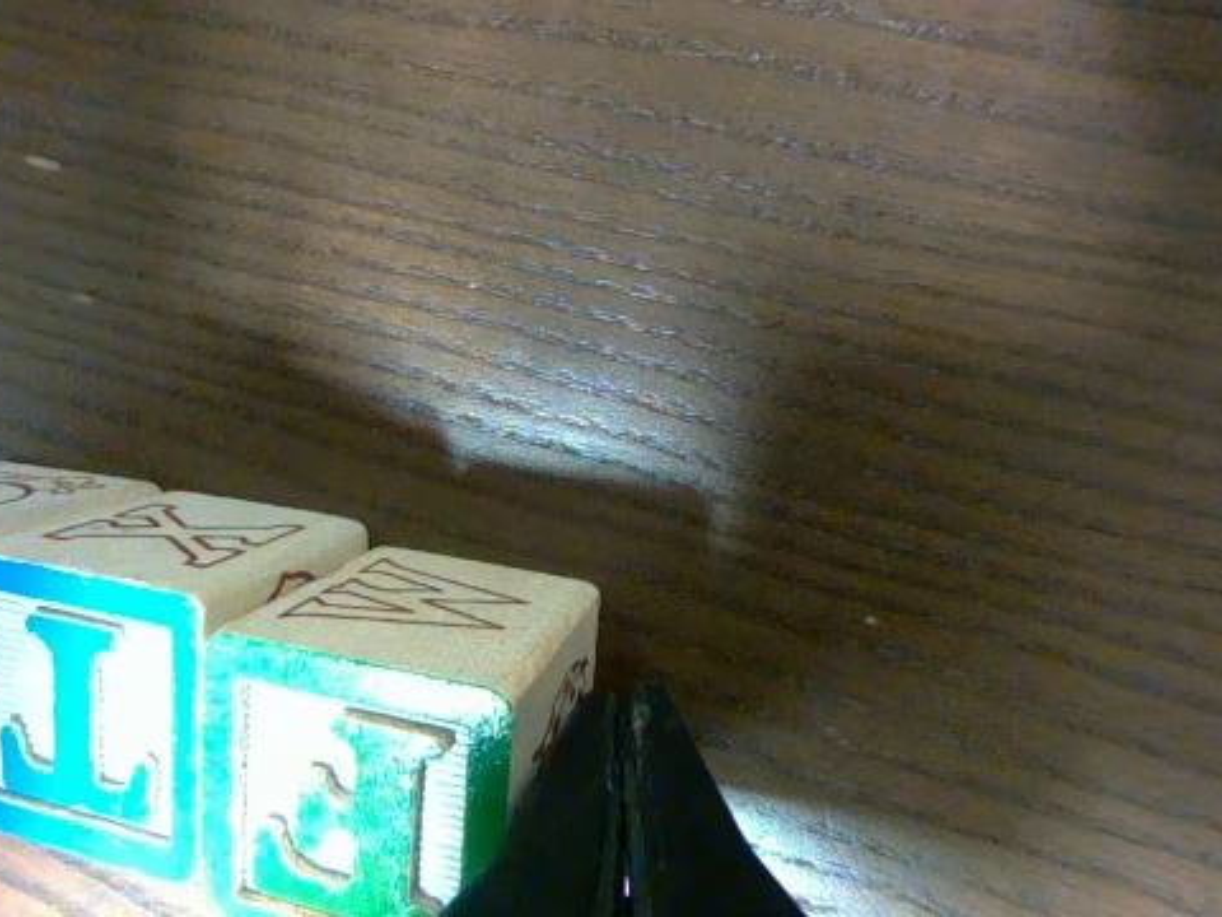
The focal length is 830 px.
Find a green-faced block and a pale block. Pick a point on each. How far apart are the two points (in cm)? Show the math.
Green-faced block: at (395, 683), depth: about 7.0 cm
Pale block: at (90, 599), depth: about 7.6 cm
Gap in the image plane: about 3.0 cm
Depth gap = 7.6 - 7.0 = 0.6 cm
Total distance = sqrt(gap in the image plane^2 + depth gap^2) = sqrt(3.0^2 + 0.6^2) = 3.1 cm
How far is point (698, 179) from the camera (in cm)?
8.7
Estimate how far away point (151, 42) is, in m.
0.100
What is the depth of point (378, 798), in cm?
7.2
